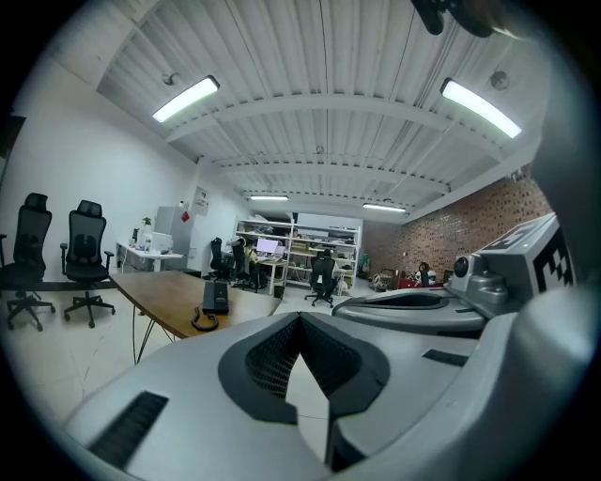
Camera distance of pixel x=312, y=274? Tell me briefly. It's about 9.1 feet away.
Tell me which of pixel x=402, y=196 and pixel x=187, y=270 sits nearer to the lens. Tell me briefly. Closer: pixel x=187, y=270
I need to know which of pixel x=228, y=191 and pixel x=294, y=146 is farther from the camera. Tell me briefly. My answer is pixel x=228, y=191.
